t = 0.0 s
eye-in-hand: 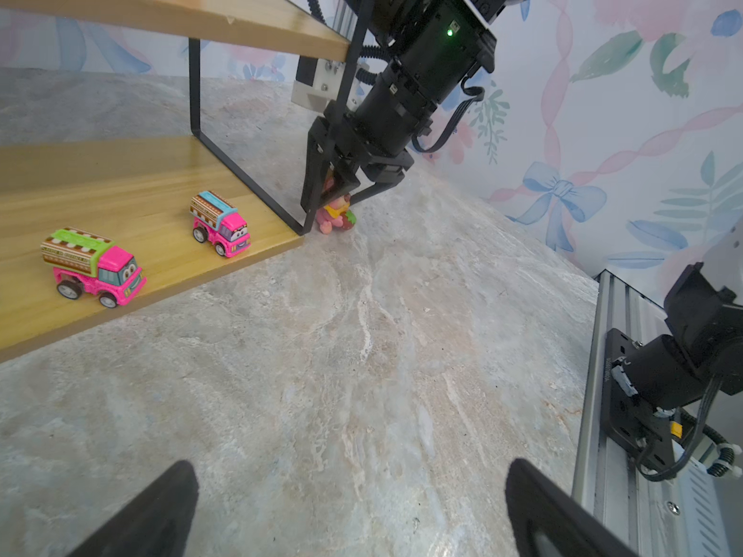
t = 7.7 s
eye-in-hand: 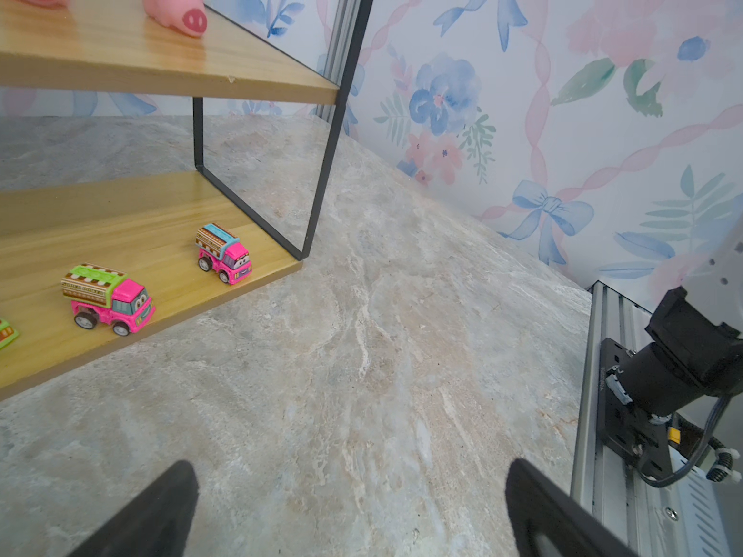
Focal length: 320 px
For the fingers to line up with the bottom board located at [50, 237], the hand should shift 25.4 centimetres left.
